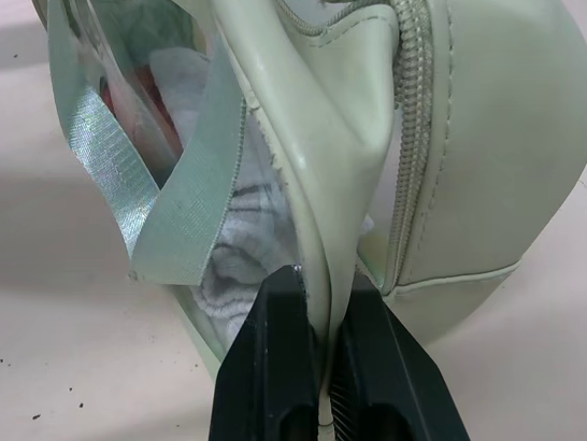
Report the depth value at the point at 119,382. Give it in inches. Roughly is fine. Approx. 7 inches
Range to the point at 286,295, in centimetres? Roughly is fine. Approx. 7 centimetres
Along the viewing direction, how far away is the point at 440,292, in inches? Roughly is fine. Approx. 5 inches
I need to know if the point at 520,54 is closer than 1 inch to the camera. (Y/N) N
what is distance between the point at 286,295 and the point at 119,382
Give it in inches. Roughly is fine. Approx. 5 inches
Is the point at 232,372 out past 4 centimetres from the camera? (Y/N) Y
